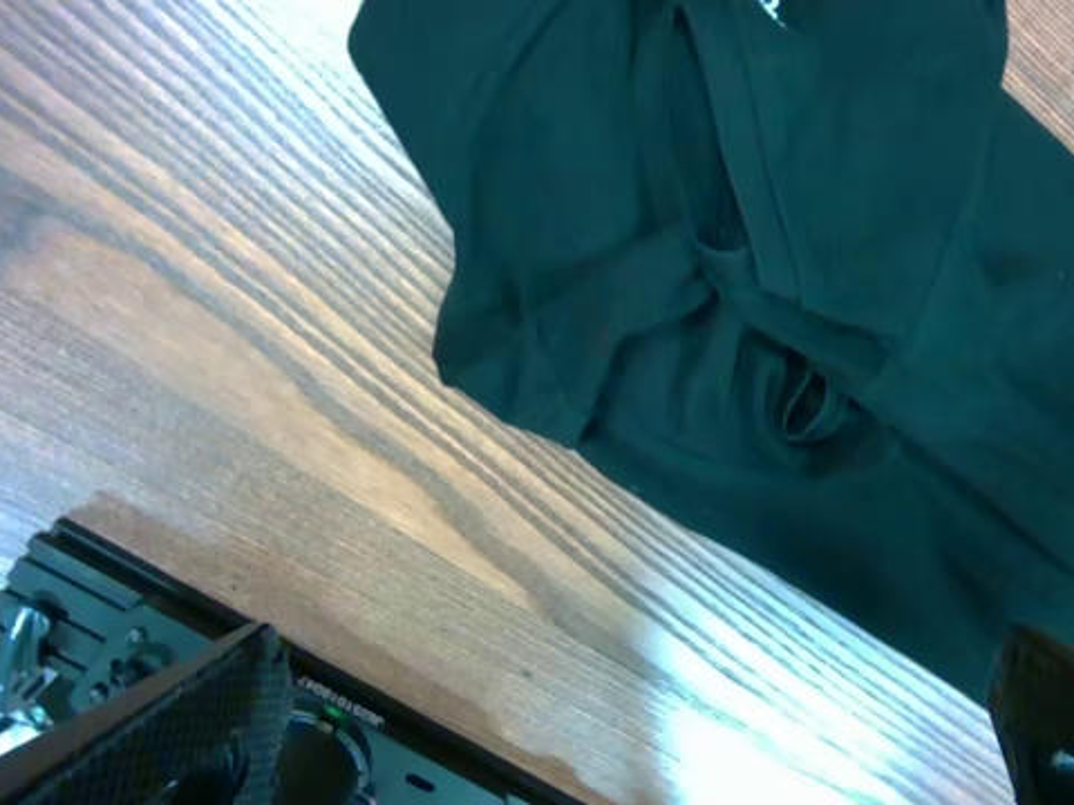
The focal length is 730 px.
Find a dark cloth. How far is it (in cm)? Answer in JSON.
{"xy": [815, 300], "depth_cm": 27.0}
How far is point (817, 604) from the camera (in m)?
0.363
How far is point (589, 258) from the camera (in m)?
0.278
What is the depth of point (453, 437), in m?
0.324
